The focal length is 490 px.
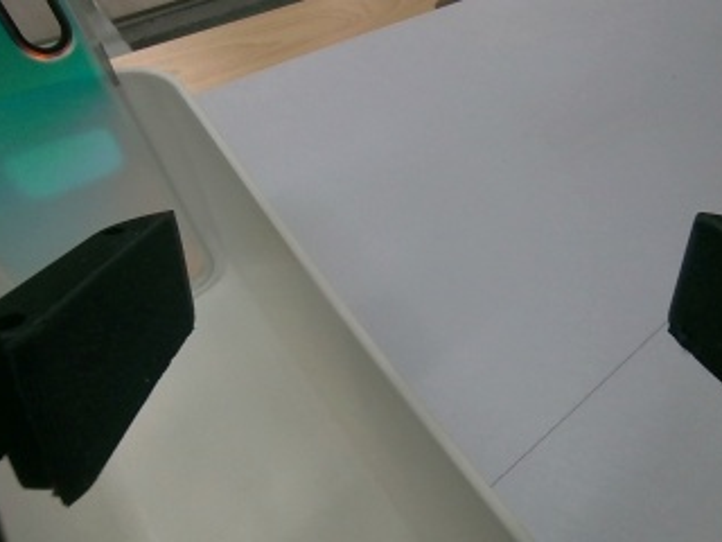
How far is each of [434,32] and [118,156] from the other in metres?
0.283

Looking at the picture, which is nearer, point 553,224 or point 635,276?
point 635,276

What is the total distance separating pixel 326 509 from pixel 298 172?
0.187 meters

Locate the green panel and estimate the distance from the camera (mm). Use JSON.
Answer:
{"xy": [16, 136], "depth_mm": 185}

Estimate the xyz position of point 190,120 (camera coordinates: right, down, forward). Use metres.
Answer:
(-0.066, -0.058, 0.196)

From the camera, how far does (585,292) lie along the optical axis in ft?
0.836

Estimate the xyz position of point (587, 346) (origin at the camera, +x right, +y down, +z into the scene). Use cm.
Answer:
(11.4, 3.8, 23.7)

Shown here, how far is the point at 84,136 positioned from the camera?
0.649 feet

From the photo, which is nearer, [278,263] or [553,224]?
[278,263]

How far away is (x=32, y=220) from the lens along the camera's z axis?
19.8 centimetres

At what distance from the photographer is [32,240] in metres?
0.200

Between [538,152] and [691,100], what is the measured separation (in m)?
0.151

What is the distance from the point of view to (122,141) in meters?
0.206

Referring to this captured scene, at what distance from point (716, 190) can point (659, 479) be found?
20.3cm

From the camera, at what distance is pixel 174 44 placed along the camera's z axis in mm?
400

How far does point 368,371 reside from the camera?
0.459ft

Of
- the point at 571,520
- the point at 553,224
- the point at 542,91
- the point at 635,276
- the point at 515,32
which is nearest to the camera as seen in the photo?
the point at 571,520

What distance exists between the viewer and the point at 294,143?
31.3 centimetres
